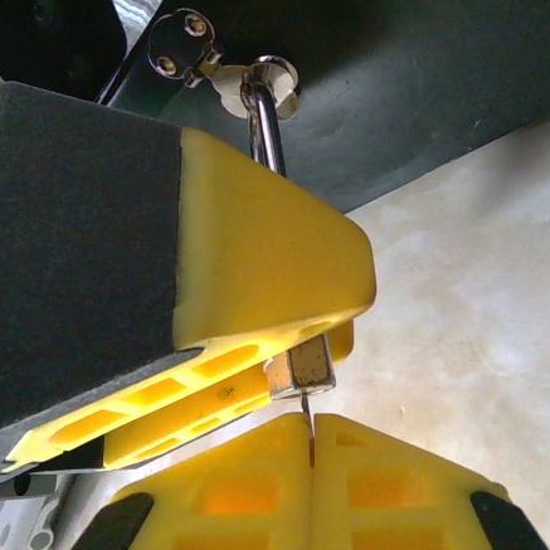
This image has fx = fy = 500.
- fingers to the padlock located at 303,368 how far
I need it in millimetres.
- 16 millimeters
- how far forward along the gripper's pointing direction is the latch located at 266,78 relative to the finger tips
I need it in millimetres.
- 70 millimeters
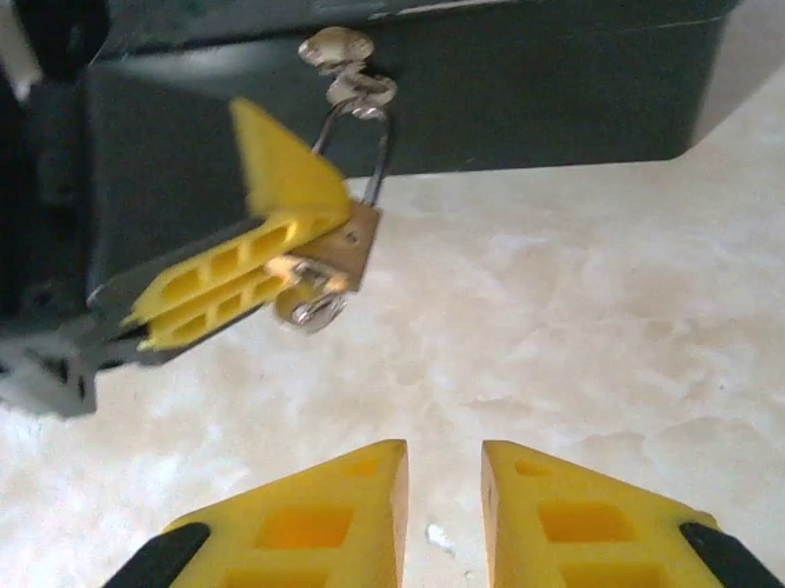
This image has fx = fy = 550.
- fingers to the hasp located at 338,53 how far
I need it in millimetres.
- 134 millimeters
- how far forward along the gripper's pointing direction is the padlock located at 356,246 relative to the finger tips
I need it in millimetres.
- 71 millimeters
